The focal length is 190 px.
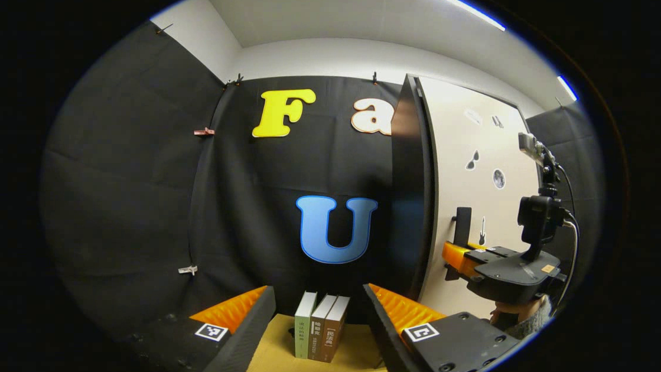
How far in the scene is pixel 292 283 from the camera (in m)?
0.68

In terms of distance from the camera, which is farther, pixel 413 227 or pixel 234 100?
pixel 234 100

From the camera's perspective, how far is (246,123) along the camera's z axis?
31.21 inches

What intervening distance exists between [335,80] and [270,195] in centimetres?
77.1

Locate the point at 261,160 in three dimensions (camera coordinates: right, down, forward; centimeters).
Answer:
(-29.3, -12.8, 76.2)

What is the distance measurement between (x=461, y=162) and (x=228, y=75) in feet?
4.19

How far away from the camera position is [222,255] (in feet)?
2.16

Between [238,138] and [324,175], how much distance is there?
438 mm

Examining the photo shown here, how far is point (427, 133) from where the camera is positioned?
34.7 centimetres

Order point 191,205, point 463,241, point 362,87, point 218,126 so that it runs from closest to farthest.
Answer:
1. point 463,241
2. point 191,205
3. point 218,126
4. point 362,87

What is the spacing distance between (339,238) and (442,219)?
1.609 feet

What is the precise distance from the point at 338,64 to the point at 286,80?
1.188ft

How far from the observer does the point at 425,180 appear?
1.108ft

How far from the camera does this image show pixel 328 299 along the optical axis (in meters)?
0.49

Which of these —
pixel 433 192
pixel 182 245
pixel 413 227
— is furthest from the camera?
pixel 182 245

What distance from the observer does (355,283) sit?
700 mm

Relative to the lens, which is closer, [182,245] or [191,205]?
[182,245]

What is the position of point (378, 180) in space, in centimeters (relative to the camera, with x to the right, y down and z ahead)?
(20.9, -2.9, 79.4)

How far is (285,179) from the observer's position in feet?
2.48

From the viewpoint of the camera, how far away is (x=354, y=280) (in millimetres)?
703

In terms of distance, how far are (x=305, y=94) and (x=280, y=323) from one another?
1222 mm

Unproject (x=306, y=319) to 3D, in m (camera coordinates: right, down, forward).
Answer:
(-0.054, 0.386, 0.368)

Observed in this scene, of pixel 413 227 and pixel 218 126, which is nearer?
pixel 413 227
